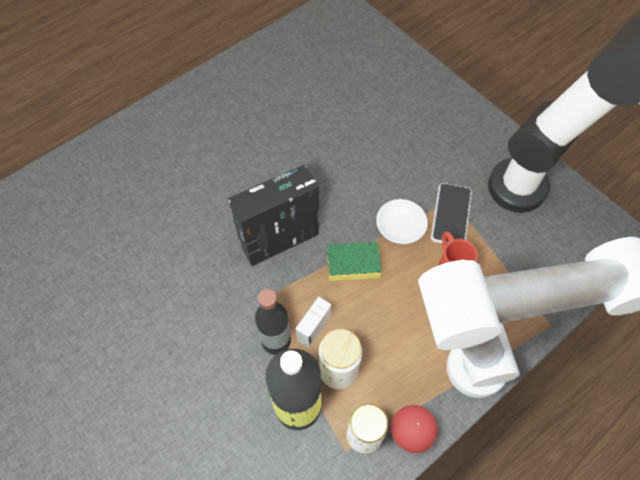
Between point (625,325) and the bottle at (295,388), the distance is 145 centimeters.
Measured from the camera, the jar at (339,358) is 103 centimeters away.
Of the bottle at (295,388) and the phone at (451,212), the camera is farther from the phone.
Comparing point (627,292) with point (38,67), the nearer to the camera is point (627,292).
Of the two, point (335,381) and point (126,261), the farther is point (126,261).
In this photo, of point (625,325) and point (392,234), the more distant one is point (625,325).
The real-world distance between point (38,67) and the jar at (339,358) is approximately 205 centimeters.
